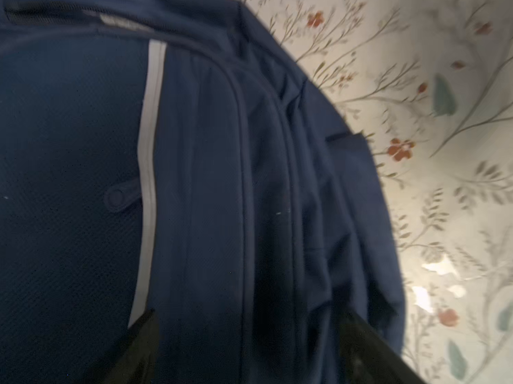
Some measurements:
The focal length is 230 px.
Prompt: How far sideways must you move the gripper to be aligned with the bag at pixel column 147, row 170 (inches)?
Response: 1.8 in to the left

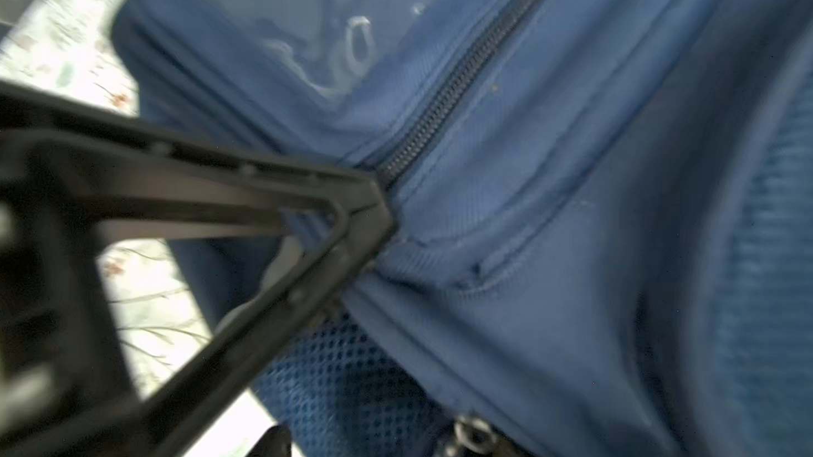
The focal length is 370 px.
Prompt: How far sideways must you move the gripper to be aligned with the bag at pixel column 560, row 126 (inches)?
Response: 1.6 in to the right

